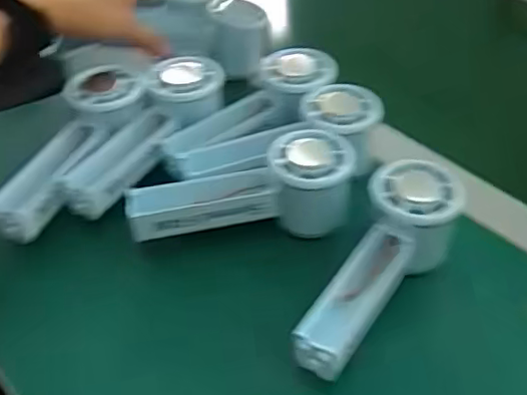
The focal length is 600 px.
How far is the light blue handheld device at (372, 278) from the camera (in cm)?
37.3
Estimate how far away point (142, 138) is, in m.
0.435
